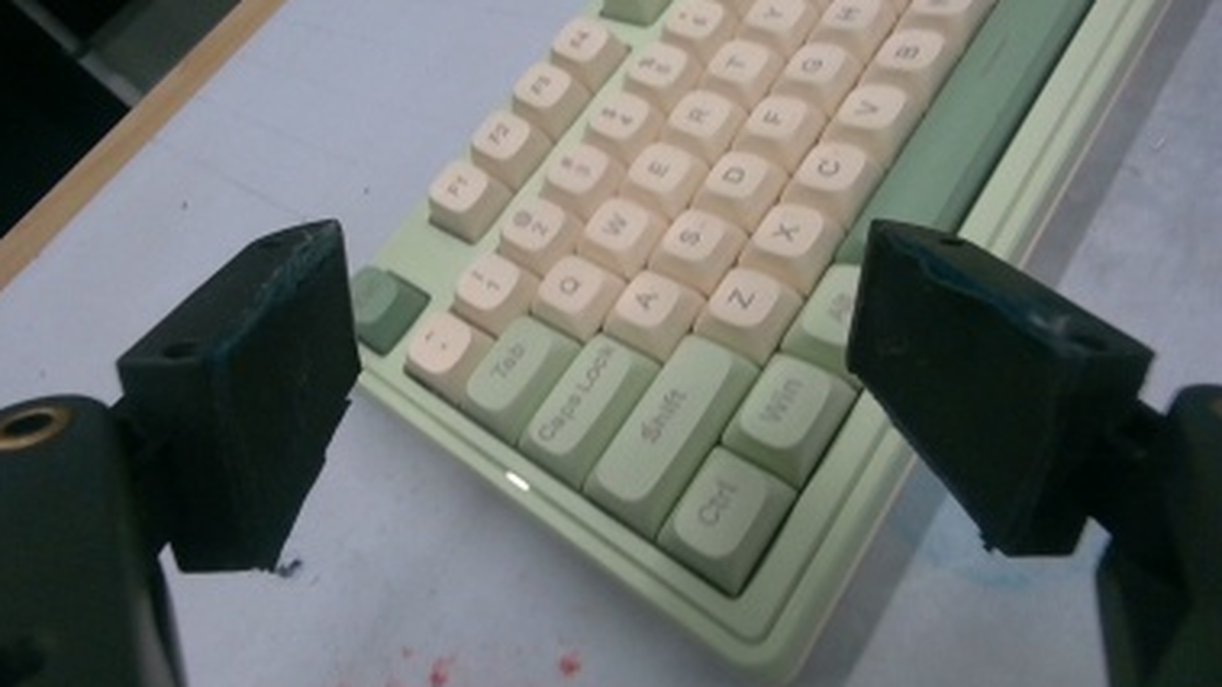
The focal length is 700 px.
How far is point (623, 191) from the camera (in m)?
0.18
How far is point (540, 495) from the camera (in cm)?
14.9
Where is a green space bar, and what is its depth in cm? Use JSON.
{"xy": [936, 179], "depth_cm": 14.7}
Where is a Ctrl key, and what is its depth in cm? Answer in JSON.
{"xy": [730, 511], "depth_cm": 12.7}
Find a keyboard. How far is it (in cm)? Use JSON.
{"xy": [810, 75], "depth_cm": 17.1}
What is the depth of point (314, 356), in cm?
9.2
